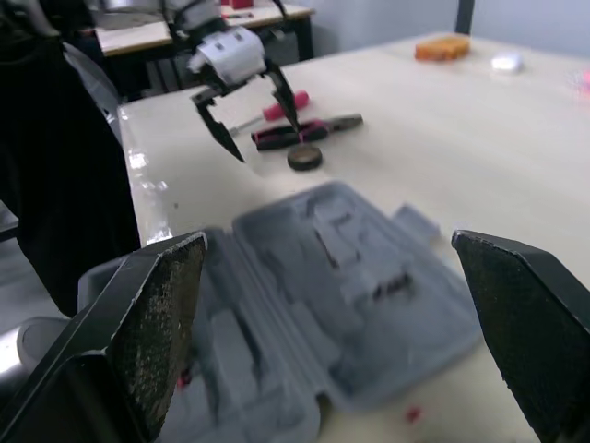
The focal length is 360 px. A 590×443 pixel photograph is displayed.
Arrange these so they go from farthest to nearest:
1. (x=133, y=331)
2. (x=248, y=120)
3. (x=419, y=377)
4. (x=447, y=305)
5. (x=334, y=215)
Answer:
(x=248, y=120) > (x=334, y=215) > (x=447, y=305) > (x=419, y=377) > (x=133, y=331)

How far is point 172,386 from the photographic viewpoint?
0.244ft

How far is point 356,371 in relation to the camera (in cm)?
21.2

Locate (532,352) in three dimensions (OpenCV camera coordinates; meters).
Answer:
(0.045, 0.025, 0.069)

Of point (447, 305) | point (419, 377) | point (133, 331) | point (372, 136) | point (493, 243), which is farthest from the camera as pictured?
point (372, 136)

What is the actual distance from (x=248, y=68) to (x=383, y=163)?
17.8cm

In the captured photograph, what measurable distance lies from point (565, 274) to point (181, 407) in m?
0.203

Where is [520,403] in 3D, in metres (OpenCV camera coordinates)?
(0.046, 0.037, 0.073)

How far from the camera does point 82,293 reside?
28.0 cm

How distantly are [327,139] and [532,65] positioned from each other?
0.428 metres

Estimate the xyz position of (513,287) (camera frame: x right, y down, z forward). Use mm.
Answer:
(45, 14, 74)

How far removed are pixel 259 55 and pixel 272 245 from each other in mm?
190

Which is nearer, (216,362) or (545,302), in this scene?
(545,302)

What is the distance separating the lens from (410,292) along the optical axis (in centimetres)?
25.2

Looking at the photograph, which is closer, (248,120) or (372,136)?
(372,136)

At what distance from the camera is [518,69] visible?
0.609 meters

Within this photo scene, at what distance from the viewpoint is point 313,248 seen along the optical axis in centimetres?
30.1

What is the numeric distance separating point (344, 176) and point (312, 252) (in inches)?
5.22

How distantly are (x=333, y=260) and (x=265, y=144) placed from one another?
8.74 inches

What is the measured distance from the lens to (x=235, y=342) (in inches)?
9.14

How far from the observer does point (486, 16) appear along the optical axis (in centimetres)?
79.6

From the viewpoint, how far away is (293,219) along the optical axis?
1.102 feet

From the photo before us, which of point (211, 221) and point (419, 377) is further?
point (211, 221)
